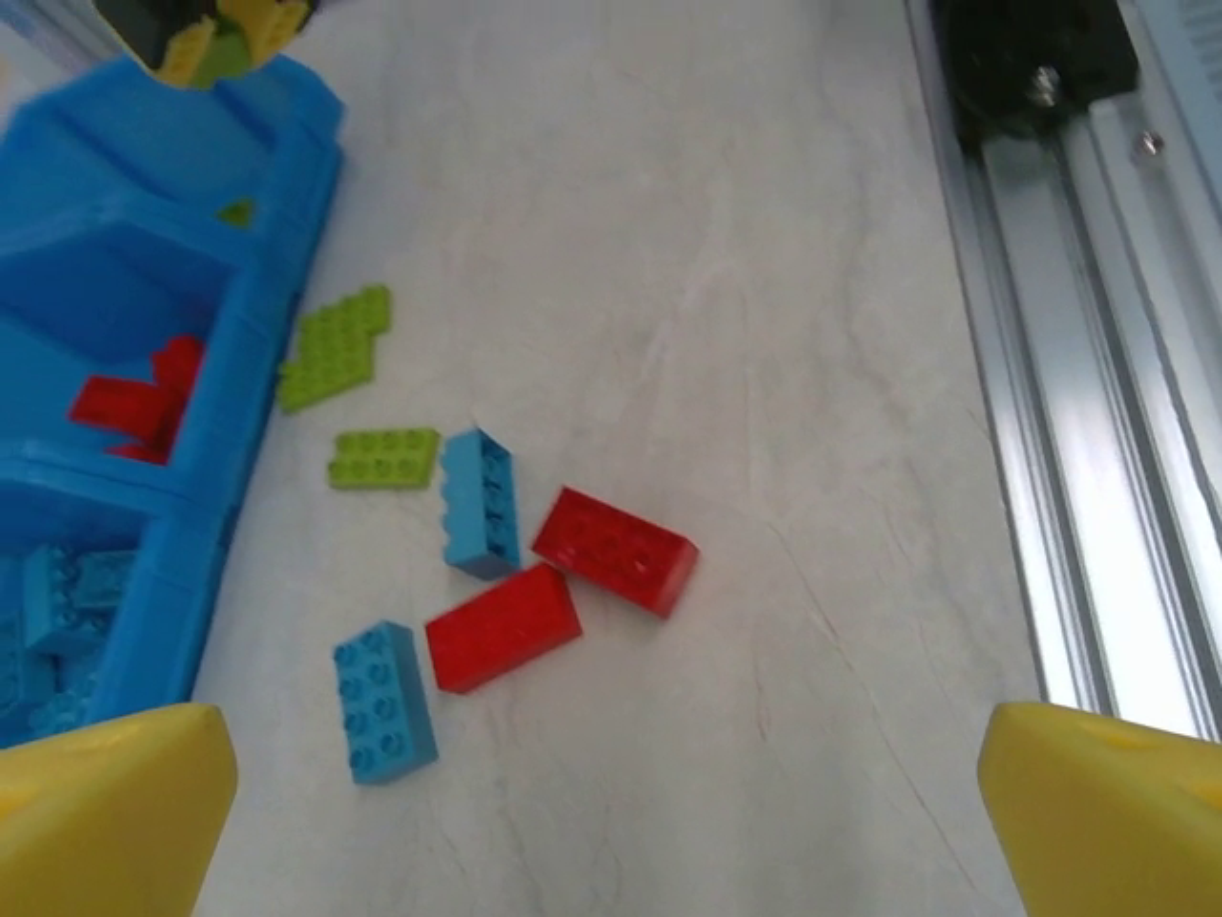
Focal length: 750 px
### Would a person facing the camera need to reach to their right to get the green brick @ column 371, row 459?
yes

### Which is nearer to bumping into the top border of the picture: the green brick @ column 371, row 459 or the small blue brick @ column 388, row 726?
the green brick

